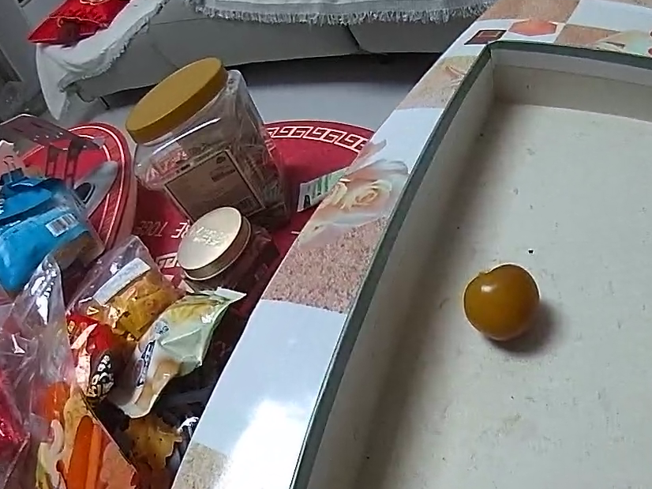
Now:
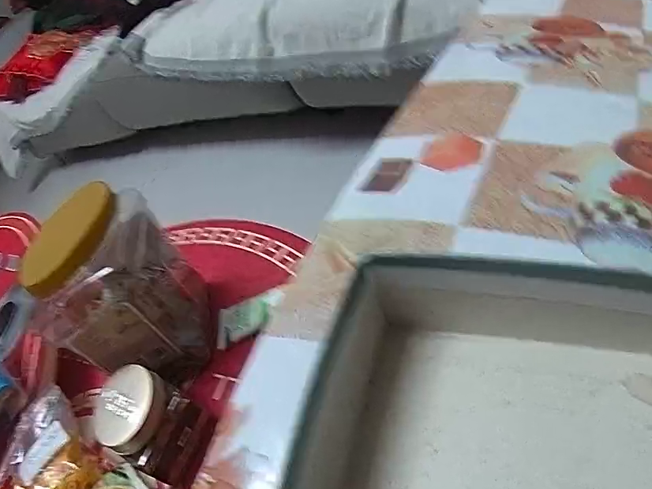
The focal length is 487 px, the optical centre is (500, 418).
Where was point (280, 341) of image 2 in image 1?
[412, 110]
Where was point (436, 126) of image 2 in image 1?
[519, 15]
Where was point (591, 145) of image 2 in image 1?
[634, 32]
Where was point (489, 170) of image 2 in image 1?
[561, 36]
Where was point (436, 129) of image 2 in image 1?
[519, 16]
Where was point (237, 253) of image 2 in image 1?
[315, 144]
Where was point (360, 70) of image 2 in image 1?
[419, 17]
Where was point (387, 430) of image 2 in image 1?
[497, 143]
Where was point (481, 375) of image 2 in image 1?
[562, 122]
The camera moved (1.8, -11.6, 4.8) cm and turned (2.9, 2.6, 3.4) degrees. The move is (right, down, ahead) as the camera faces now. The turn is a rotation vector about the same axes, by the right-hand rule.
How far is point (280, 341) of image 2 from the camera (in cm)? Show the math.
Match in image 1: (412, 110)
Lens distortion: too large to triangulate
Estimated depth ≈ 17.1 cm
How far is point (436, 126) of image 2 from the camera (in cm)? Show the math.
Match in image 1: (519, 15)
Lens distortion: too large to triangulate
Estimated depth ≈ 21.9 cm
